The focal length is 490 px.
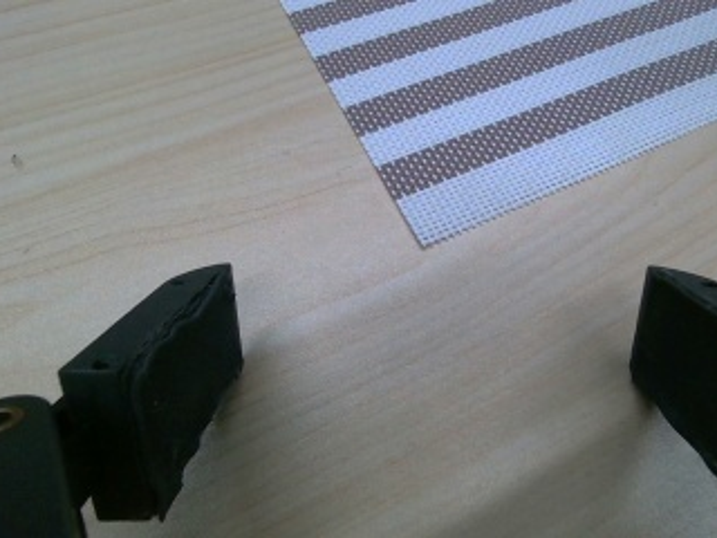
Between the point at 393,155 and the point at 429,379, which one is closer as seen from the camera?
the point at 429,379

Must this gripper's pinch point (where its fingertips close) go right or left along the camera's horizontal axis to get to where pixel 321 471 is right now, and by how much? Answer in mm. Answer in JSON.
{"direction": "left", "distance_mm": 26}

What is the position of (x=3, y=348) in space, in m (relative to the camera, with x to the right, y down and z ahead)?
(-0.076, 0.017, 0.110)

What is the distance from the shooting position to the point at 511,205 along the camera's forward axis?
0.386 feet

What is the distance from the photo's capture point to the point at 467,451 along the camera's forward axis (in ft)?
0.31

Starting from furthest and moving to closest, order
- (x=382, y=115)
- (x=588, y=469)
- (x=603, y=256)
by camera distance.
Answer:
(x=382, y=115)
(x=603, y=256)
(x=588, y=469)

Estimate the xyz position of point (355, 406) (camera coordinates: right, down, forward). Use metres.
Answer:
(-0.001, 0.028, 0.099)

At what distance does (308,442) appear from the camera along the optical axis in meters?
0.10

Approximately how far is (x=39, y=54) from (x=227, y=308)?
0.12 meters

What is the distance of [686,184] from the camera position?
11.8 cm

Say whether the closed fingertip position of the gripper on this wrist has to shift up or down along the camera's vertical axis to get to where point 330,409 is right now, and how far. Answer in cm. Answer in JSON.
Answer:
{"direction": "down", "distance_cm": 2.1}

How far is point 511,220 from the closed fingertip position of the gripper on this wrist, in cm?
2.7

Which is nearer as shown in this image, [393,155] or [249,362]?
[249,362]

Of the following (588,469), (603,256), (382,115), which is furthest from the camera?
(382,115)

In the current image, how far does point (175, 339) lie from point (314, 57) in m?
0.10

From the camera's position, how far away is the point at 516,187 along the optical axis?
0.394 feet

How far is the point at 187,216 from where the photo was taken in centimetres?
12.3

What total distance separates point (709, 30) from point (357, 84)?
0.368 ft

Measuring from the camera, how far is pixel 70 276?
0.12 metres

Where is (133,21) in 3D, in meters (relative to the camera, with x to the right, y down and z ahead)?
(-0.071, -0.078, 0.159)

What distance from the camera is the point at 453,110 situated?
133 millimetres

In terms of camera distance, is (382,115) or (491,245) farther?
(382,115)

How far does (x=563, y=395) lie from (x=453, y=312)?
2.8cm

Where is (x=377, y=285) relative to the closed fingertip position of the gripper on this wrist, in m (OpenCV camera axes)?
(-0.014, -0.004, -0.002)

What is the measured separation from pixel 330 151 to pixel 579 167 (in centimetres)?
6.5

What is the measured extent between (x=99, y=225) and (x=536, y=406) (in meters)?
0.11

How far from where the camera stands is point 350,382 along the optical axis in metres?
0.10
